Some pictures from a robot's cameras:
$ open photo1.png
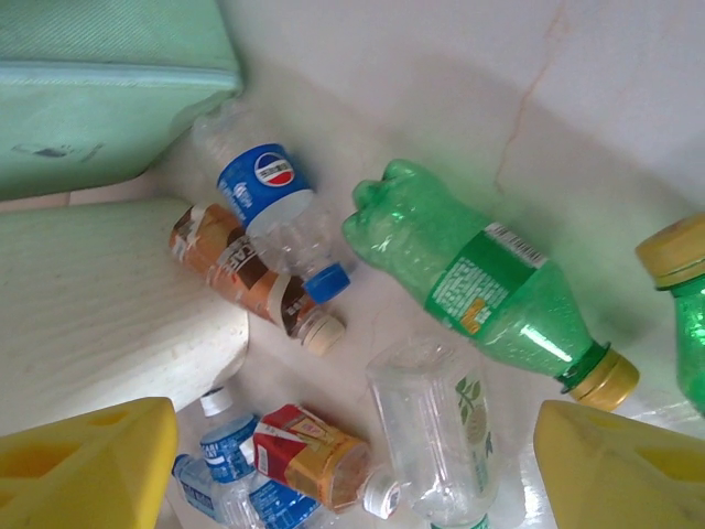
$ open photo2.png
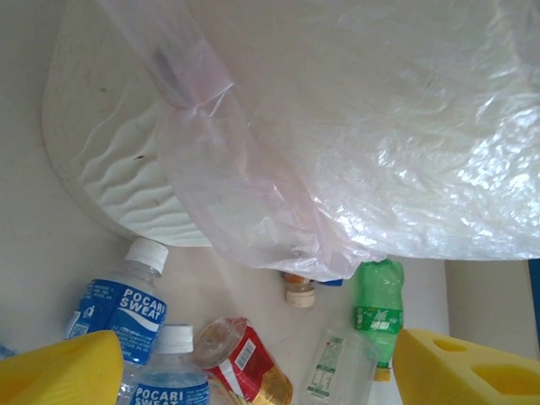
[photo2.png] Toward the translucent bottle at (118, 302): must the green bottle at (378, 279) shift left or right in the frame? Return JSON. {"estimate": "left"}
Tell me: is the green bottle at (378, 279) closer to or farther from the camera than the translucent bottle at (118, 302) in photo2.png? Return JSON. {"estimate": "farther"}
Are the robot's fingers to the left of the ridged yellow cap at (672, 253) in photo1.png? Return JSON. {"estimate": true}
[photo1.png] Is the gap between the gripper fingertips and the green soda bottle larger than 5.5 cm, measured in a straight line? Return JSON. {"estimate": true}
